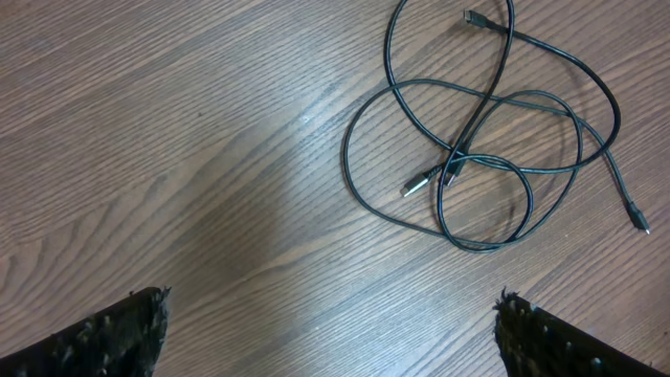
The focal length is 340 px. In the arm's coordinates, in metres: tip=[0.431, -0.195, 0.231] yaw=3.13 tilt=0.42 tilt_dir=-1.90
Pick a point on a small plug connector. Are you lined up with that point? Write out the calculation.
Small plug connector: pixel (635, 215)
Spot straight below the gripper: (300, 210)
Offset right in the image ~ 0.366 m
Offset up in the image ~ -0.006 m
Image right, in the arm's axes = (cos(yaw), sin(yaw)) = (cos(3.13), sin(3.13)) = (-1.000, 0.012)
Image up, in the arm's axes = (-sin(yaw), cos(yaw)) = (-0.012, -1.000)
Move = offset right * image right + offset up * image up = 0.366 * (-1.000, 0.012) + (-0.006) * (-0.012, -1.000) = (-0.366, 0.010) m
Target = tip + move = (0.431, -0.195) + (-0.366, 0.010) = (0.065, -0.185) m
Length of the move = sqrt((-0.366)**2 + 0.010**2) = 0.366 m
Lined up (within 0.02 m)? 0.366 >= 0.02, so no
